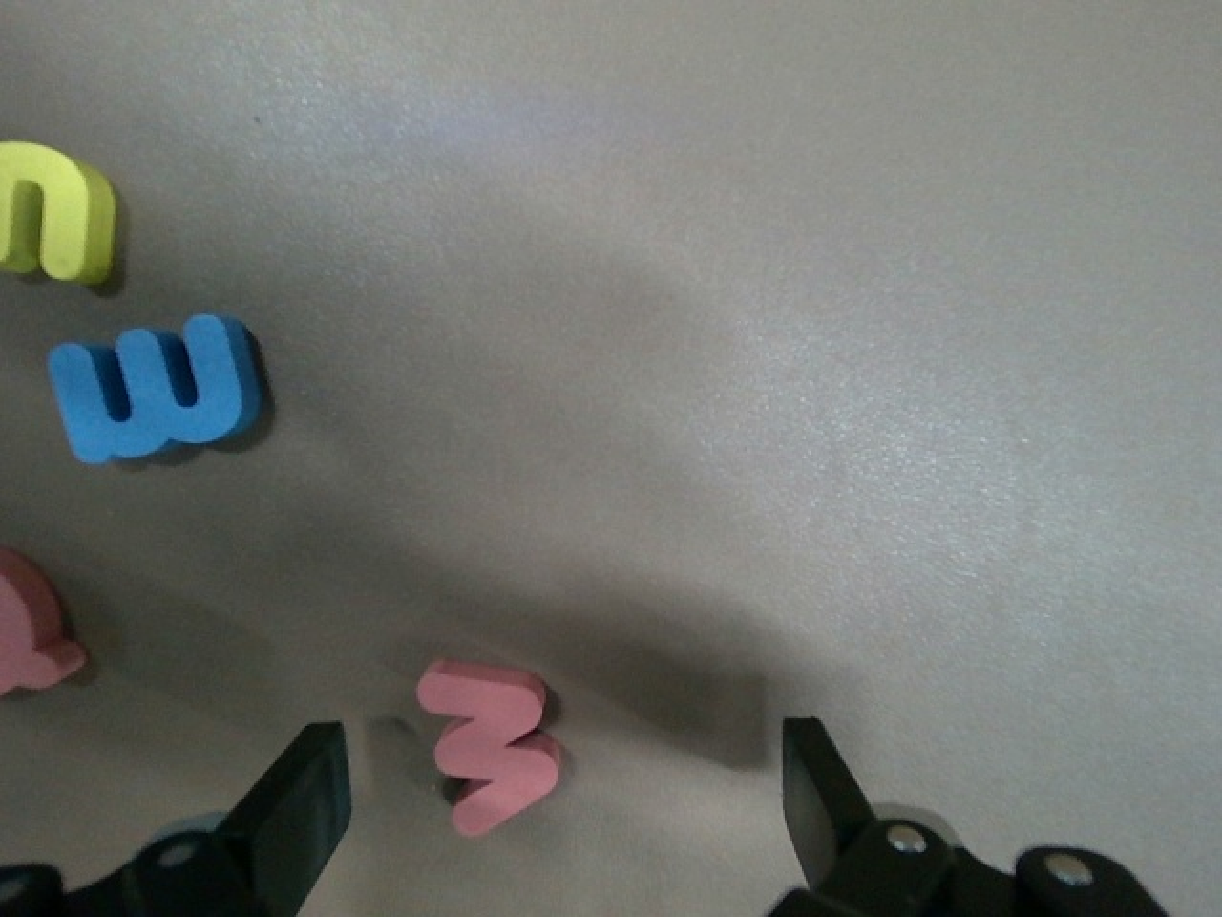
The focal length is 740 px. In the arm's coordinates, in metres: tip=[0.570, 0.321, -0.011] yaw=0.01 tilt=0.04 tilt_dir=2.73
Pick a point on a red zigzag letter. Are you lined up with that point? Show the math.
Red zigzag letter: at (491, 742)
Going straight down, the gripper lands at: (566, 730)
Gap right in the image ≈ -0.014 m
Gap up in the image ≈ 0.005 m
Image right, in the arm's axes = (cos(yaw), sin(yaw)) = (cos(0.01), sin(0.01)) = (1.000, 0.010)
Image up, in the arm's axes = (-sin(yaw), cos(yaw)) = (-0.010, 1.000)
Move = gap right * image right + gap up * image up = -0.014 * (1.000, 0.010) + 0.005 * (-0.010, 1.000) = (-0.014, 0.005) m
New position = tip + move = (0.570, 0.321) + (-0.014, 0.005) = (0.556, 0.326) m
Distance to move = sqrt((-0.014)^2 + 0.005^2) = 0.015 m
Lined up (within 0.02 m)? 0.015 < 0.02, so yes
